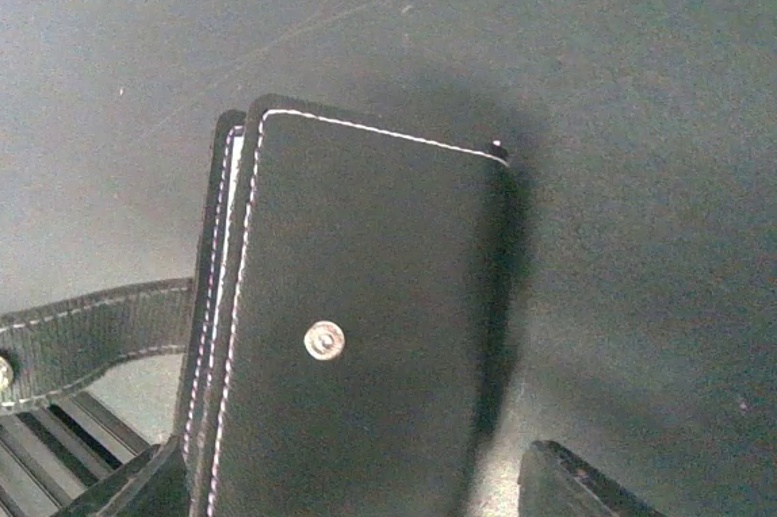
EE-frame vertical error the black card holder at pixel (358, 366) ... Up: 1 mm.
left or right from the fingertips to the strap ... Left.
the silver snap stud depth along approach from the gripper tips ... 31 mm.
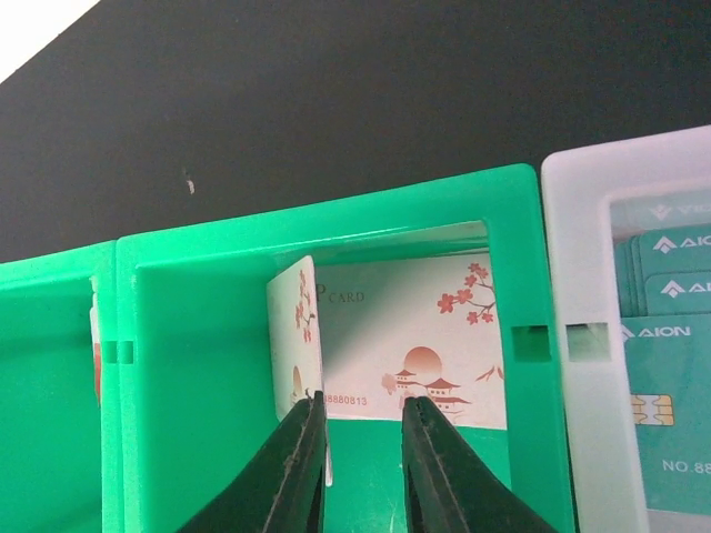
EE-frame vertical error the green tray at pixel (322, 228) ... Up: 36 mm.
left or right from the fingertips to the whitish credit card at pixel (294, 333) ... Left.
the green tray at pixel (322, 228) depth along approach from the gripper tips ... 23 mm.
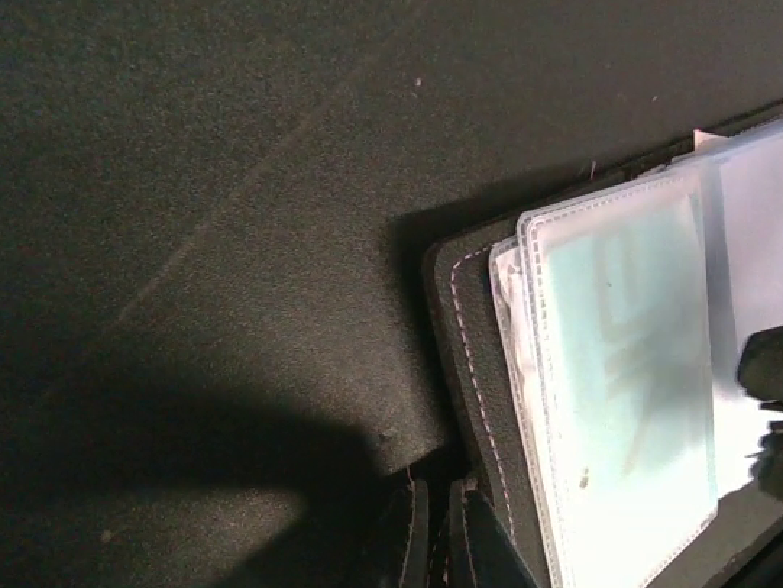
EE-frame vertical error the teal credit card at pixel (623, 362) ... Up: 11 mm.
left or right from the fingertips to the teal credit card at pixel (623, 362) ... Right.
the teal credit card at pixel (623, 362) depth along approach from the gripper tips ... 35 mm.
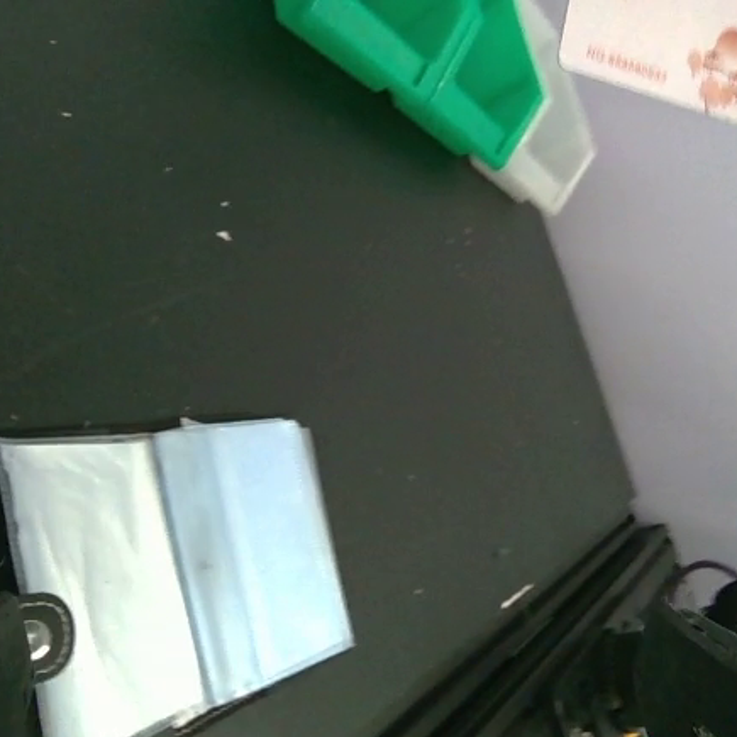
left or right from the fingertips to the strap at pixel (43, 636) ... Left.
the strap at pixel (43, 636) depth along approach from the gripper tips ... 48 mm.
